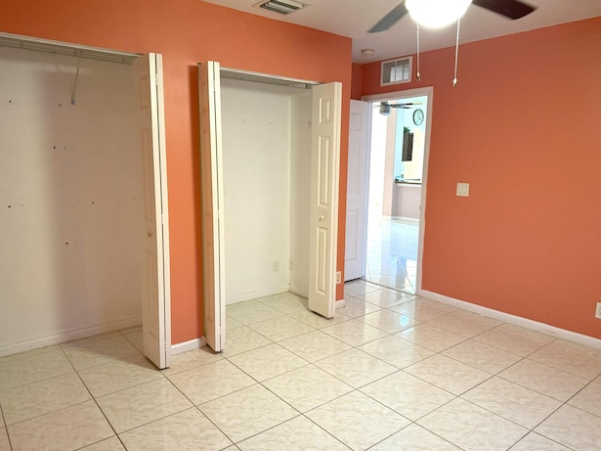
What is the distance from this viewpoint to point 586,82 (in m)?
3.19

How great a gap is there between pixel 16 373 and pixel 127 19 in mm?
2422

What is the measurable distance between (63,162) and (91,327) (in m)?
1.32

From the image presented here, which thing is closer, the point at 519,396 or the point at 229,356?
the point at 519,396

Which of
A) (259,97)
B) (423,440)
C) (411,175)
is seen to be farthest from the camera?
(411,175)

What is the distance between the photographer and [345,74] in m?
3.83

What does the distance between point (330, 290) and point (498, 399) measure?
63.4 inches

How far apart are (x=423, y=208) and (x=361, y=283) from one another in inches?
47.0

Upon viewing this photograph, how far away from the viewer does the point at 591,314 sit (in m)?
3.30

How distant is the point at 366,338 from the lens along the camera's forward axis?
3.43 meters

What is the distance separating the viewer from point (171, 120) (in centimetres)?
288

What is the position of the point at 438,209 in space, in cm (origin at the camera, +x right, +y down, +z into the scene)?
(143, -16, 430)

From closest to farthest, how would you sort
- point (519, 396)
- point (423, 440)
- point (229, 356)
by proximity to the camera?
point (423, 440) → point (519, 396) → point (229, 356)

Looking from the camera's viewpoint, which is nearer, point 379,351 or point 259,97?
point 379,351

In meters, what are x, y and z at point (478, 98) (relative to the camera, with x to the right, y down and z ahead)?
(1.66, -1.18, 3.85)

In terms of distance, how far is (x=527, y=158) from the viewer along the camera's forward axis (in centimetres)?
358

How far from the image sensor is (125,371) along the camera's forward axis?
9.30 feet

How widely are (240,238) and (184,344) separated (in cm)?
131

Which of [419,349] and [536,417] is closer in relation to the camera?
[536,417]

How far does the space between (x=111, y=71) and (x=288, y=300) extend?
8.62ft

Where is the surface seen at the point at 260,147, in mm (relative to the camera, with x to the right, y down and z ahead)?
(-401, -784, 4158)

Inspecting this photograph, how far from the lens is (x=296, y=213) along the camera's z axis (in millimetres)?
4418

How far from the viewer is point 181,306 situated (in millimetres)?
3123
